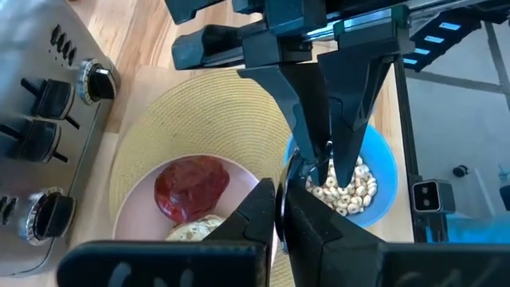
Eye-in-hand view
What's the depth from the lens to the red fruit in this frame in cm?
28.3 centimeters
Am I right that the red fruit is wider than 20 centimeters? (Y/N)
N
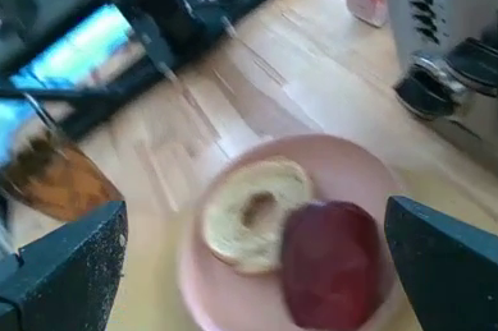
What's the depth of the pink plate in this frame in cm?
33.9 centimeters
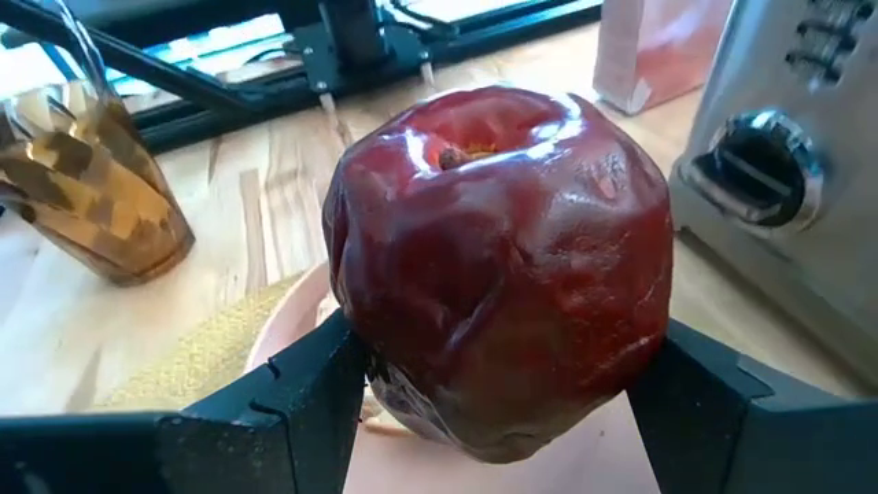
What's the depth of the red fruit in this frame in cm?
6.3 centimeters
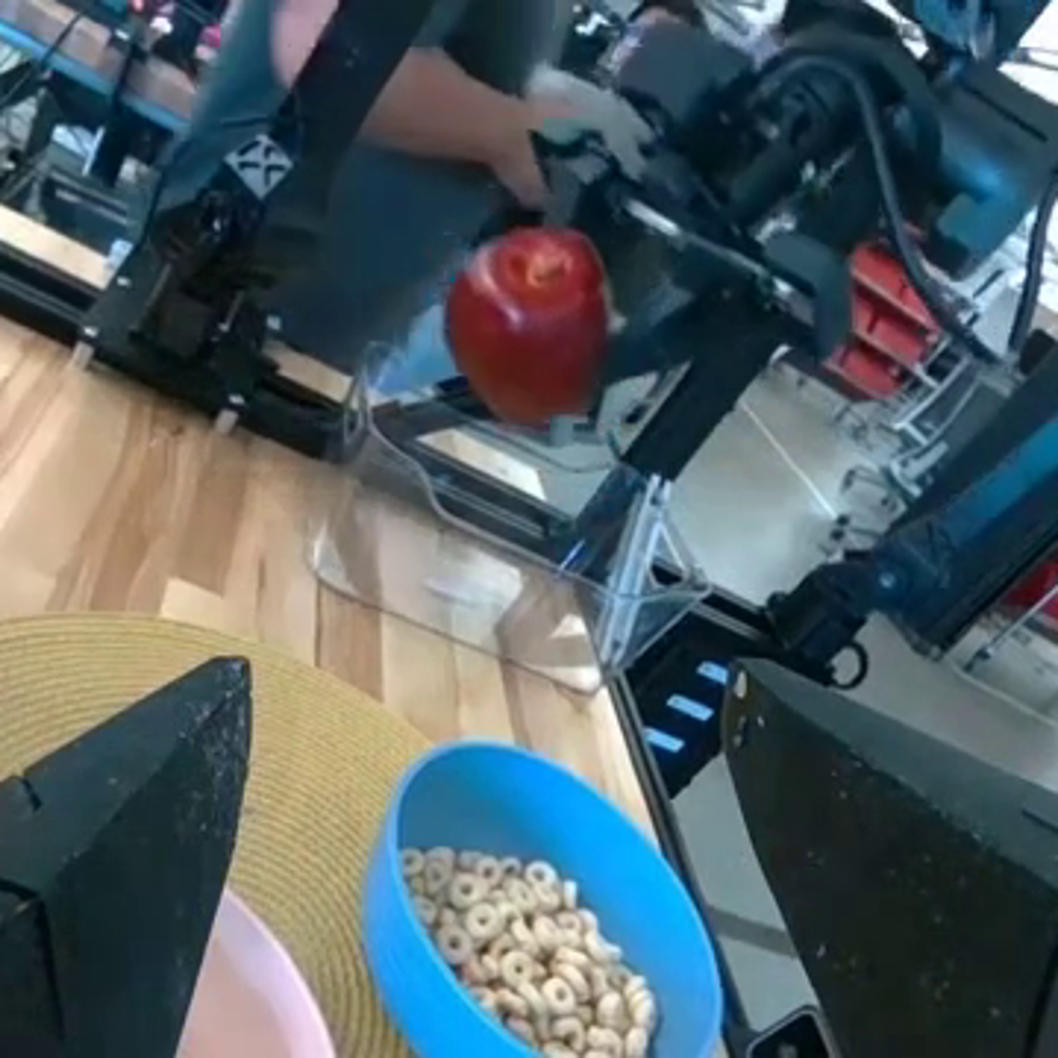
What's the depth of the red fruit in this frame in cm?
39.6 centimeters
